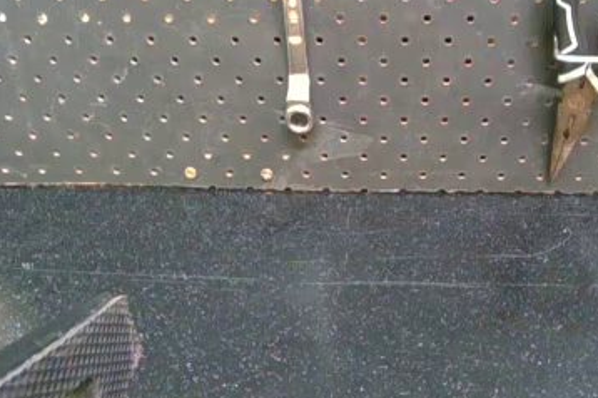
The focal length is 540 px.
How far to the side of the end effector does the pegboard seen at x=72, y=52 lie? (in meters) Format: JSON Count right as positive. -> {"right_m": -0.208}
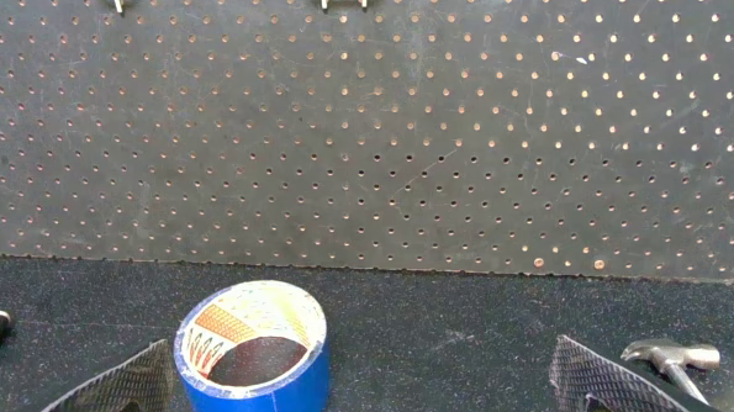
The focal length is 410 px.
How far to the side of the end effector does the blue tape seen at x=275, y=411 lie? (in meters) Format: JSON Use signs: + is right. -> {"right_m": -0.048}
